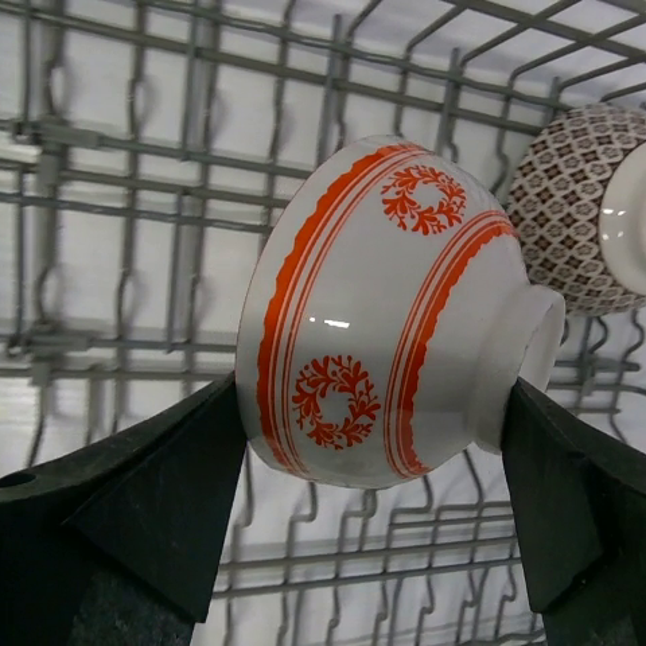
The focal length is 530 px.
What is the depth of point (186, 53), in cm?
21.9
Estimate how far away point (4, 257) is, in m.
0.21
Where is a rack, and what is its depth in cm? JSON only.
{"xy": [409, 564], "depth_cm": 31.3}
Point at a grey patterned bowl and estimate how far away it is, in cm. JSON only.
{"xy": [618, 207], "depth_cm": 23.7}
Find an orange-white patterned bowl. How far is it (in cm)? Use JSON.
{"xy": [395, 319], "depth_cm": 12.3}
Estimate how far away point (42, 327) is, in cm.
22.2
